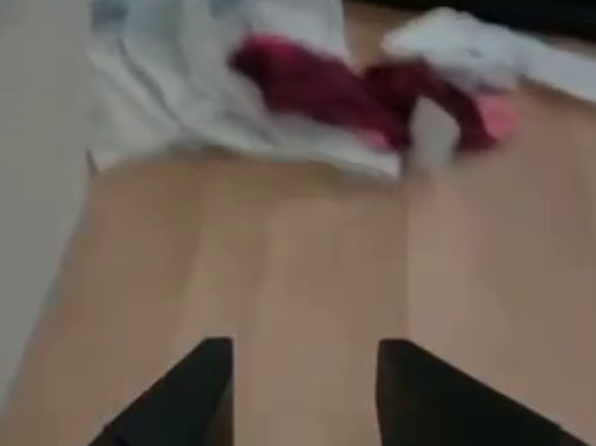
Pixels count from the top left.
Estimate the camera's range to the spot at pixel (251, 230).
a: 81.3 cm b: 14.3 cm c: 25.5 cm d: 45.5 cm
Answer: d
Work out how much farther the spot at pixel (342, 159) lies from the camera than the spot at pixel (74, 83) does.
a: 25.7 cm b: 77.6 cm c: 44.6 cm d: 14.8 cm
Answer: d
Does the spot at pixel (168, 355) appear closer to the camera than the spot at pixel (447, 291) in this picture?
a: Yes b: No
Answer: a
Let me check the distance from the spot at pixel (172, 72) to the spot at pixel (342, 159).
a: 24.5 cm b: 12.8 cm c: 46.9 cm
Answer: b
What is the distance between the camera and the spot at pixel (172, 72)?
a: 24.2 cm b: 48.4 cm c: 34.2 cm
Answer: b
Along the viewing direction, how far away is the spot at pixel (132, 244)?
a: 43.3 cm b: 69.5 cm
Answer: a
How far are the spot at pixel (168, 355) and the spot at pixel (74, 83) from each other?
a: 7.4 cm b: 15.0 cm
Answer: b
